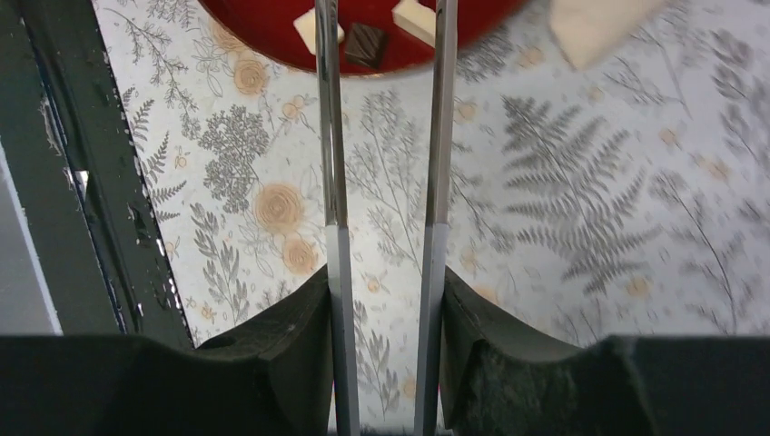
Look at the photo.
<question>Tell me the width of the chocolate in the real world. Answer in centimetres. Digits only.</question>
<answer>2.7</answer>
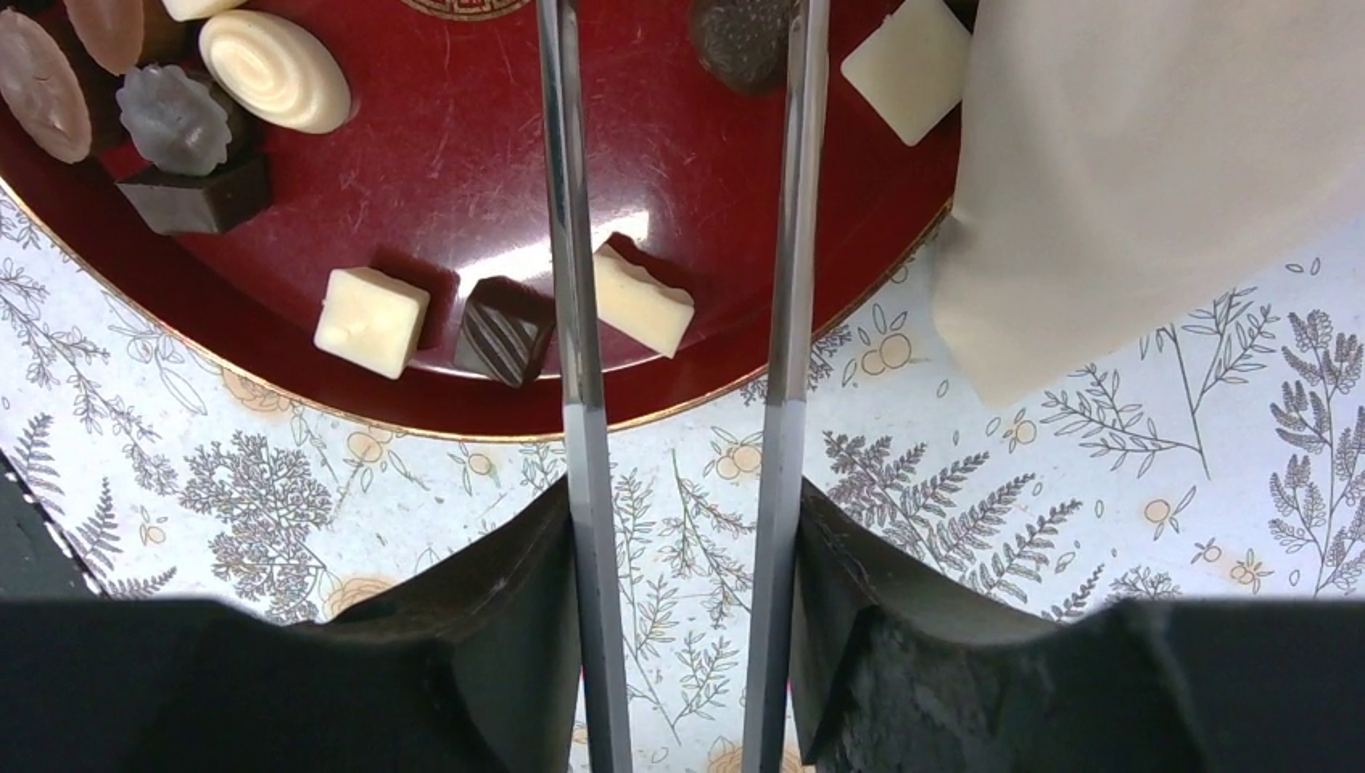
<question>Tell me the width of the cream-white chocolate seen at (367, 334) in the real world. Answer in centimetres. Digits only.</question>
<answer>2.9</answer>
